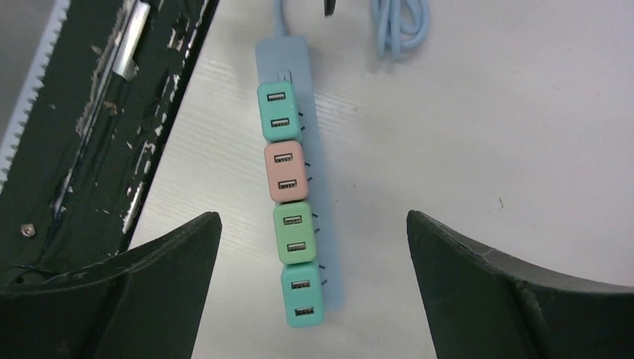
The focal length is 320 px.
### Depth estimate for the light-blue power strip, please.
0.267 meters.

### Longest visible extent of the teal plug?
0.040 meters.

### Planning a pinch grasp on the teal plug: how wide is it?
0.026 meters.

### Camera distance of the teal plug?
0.219 meters.

